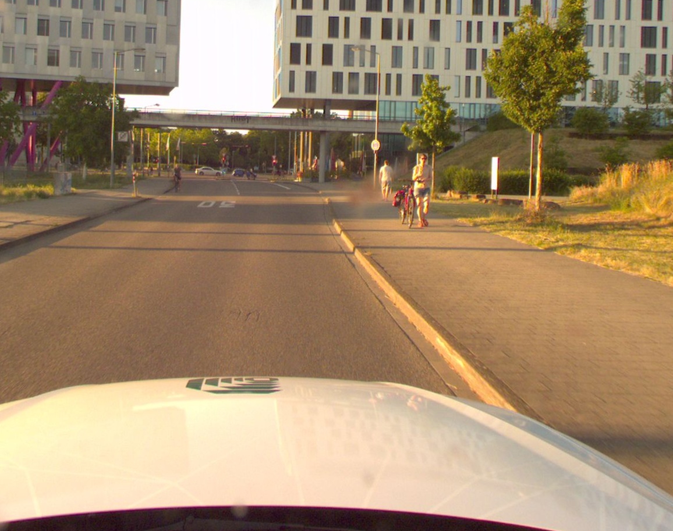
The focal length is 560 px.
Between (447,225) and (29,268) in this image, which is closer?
(29,268)

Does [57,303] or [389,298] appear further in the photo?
[389,298]

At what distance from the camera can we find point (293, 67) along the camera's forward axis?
6802 cm

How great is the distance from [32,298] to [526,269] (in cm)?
679

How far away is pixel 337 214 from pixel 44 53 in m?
61.1

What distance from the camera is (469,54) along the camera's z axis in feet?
237

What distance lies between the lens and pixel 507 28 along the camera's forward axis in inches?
565

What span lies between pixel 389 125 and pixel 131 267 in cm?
5423

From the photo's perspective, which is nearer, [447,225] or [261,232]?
[261,232]

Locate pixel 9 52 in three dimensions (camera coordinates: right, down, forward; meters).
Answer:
(-39.90, -25.12, 59.81)

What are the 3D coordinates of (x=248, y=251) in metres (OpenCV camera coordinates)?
(-1.69, -0.25, 10.57)

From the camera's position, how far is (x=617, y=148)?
144ft

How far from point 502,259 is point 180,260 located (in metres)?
5.23

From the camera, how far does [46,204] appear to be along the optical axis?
19047 mm

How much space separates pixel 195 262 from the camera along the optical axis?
9.18 meters

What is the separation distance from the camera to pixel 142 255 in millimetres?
9886

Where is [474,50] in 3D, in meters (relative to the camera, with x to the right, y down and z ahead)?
(16.91, -26.73, 72.33)

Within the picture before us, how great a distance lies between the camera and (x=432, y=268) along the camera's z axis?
8787 mm

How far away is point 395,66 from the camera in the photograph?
71022 mm

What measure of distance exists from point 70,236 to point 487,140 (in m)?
48.6

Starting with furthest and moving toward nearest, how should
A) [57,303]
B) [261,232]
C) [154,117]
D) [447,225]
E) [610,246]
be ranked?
[154,117] > [447,225] > [261,232] > [610,246] > [57,303]

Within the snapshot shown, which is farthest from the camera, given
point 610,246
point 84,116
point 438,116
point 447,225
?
point 84,116

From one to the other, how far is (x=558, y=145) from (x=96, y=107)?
109 feet
